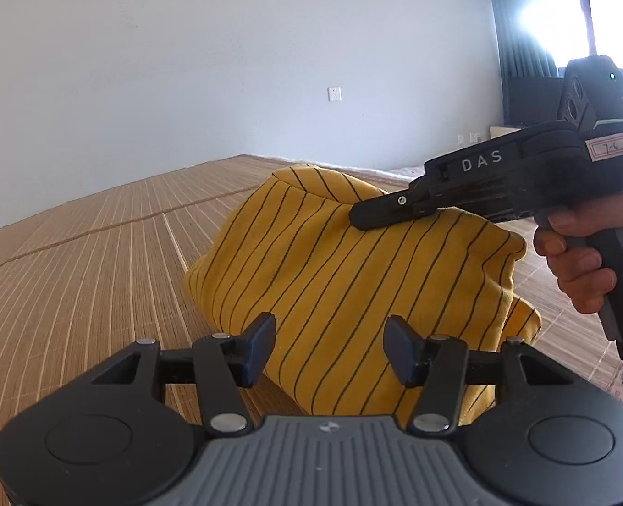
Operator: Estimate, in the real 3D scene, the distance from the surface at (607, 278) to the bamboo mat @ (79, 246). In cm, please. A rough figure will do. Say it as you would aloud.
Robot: eighty-two centimetres
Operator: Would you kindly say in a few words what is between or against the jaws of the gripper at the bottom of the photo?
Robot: Yellow fabric with dark stripes
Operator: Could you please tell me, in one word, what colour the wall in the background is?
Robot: White
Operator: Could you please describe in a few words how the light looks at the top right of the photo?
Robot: Very bright, overexposed window light
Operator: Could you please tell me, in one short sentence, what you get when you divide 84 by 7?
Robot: Dividing 84 by 7 gives 12.
